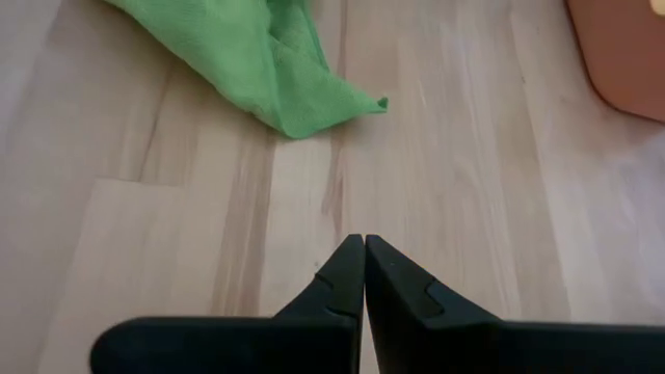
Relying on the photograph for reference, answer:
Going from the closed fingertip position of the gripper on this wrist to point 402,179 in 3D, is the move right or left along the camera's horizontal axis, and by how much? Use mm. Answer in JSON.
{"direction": "right", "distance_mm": 38}

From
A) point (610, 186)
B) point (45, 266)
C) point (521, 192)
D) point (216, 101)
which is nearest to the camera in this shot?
point (45, 266)

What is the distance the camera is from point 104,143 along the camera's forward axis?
7.23 inches

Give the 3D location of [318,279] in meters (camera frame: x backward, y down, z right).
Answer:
(-0.073, 0.020, -0.003)

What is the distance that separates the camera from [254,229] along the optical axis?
19.4 centimetres

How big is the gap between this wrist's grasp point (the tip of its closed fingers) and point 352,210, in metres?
0.110

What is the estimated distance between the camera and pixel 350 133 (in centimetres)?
24.0

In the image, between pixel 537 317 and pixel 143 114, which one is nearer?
pixel 143 114

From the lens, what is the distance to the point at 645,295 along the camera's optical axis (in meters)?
0.284

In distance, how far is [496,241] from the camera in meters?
0.249

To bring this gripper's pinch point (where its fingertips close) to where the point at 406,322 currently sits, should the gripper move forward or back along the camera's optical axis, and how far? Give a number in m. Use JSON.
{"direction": "back", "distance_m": 0.043}

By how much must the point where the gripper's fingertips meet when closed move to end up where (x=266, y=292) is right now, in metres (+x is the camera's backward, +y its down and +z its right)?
(-0.074, 0.038, -0.047)

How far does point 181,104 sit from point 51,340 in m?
0.136

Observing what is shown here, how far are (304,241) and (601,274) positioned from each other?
251 millimetres

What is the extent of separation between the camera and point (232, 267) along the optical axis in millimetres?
182

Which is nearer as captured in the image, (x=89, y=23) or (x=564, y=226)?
(x=89, y=23)

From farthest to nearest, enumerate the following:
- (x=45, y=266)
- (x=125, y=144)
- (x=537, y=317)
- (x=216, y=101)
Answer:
(x=537, y=317)
(x=216, y=101)
(x=125, y=144)
(x=45, y=266)

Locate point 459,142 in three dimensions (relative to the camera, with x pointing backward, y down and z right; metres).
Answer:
(-0.272, -0.037, 0.102)

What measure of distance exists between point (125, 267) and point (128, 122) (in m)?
0.083

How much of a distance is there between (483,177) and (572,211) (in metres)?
0.094

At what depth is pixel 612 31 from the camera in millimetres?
335

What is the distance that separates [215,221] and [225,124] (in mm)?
63

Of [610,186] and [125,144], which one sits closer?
[125,144]

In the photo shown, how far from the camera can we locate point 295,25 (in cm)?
23.5

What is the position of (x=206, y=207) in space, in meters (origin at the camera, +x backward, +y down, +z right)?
(-0.190, 0.010, -0.072)

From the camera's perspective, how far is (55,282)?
0.506 ft

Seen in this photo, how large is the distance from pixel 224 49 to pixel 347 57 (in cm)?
11.0
